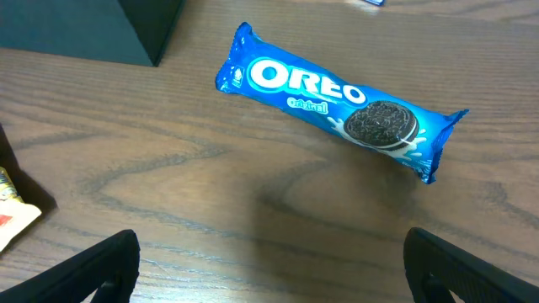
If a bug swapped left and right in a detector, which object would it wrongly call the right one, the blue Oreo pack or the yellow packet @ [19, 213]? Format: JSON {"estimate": "the yellow packet"}
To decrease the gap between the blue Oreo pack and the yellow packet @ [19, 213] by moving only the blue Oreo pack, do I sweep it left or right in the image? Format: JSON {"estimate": "left"}
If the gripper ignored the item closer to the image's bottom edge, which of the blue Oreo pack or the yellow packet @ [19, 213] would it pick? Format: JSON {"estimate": "the blue Oreo pack"}
